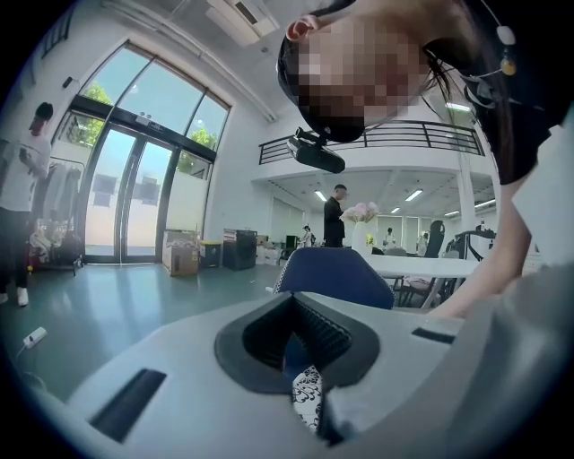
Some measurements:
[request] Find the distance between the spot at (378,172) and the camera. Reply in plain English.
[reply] Along the camera's viewing axis, the spot at (378,172) is 265.8cm out.
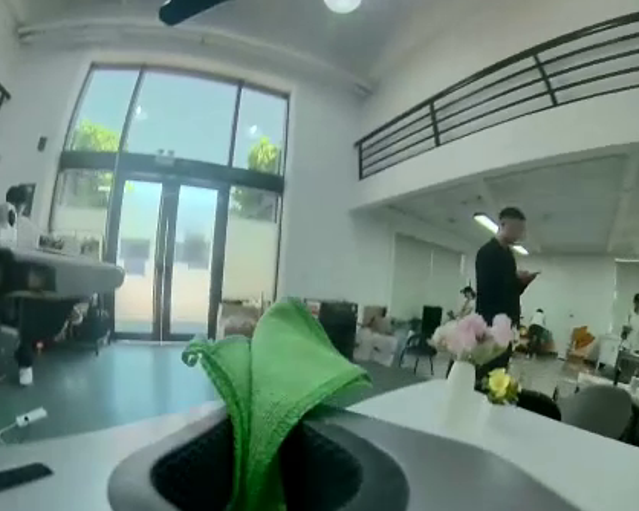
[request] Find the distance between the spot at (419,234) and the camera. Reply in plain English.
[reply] Along the camera's viewing axis, the spot at (419,234) is 459.1cm out.
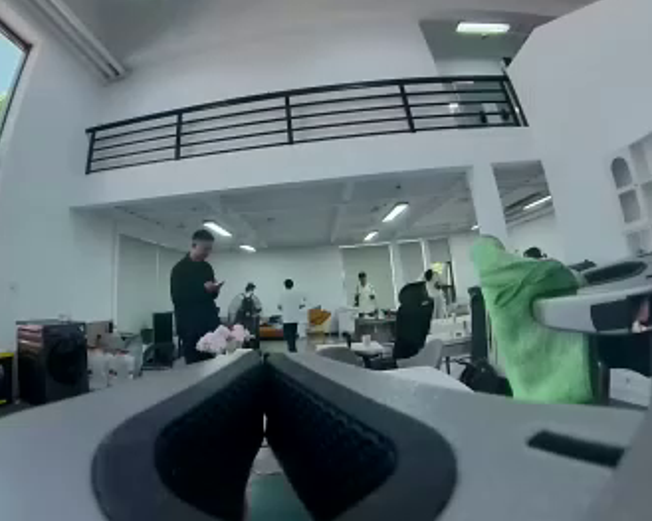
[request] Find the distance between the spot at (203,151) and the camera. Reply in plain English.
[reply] Along the camera's viewing axis, the spot at (203,151) is 322.2cm out.
